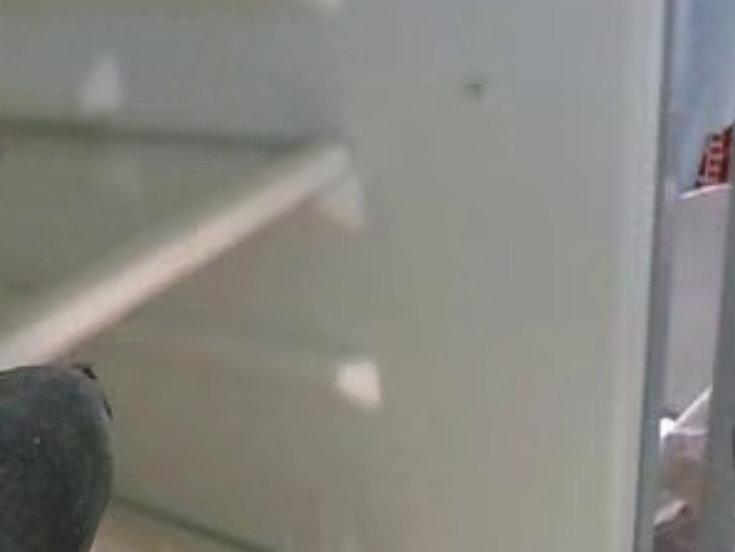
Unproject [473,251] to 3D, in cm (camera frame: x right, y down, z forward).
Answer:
(3.0, -0.7, 28.4)

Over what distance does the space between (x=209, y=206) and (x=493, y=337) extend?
9.0 centimetres

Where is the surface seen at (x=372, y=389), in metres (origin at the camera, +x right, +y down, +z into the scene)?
(0.001, 0.037, 0.322)

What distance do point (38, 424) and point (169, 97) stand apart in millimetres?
240

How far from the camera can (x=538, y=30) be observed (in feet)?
0.816

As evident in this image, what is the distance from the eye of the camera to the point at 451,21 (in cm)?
25.8

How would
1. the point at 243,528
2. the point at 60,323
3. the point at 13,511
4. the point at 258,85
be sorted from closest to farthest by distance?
the point at 13,511, the point at 60,323, the point at 258,85, the point at 243,528

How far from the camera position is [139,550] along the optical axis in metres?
0.384

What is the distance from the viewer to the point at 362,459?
337 millimetres

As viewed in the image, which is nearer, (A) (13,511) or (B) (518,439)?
(A) (13,511)

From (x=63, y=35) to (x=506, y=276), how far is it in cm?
15.8

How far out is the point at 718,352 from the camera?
26.7 cm

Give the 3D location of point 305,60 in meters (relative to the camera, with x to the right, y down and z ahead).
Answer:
(-0.017, -0.059, 0.282)

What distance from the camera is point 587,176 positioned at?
25.9 cm

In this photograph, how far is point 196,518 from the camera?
15.46 inches

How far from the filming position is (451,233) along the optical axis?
28.5 cm

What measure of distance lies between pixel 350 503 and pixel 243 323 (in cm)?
7.5

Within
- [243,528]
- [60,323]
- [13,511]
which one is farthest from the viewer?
[243,528]

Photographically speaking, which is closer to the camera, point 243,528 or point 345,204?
point 345,204

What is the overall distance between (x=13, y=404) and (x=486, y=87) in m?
0.199

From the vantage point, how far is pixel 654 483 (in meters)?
0.291

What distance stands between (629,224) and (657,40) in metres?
0.046

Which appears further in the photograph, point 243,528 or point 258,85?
point 243,528
